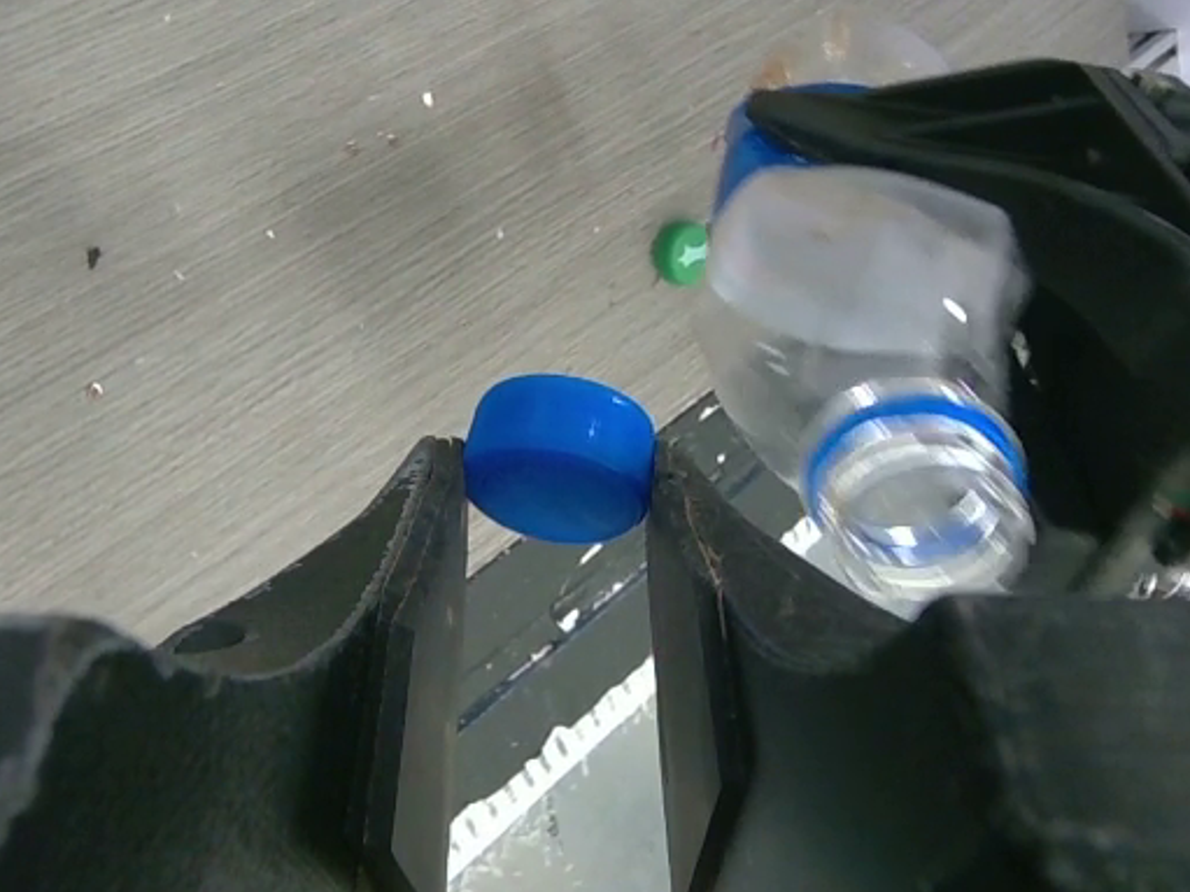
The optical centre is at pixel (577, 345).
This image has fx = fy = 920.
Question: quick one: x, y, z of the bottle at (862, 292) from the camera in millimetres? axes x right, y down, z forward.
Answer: (50, -9, 160)

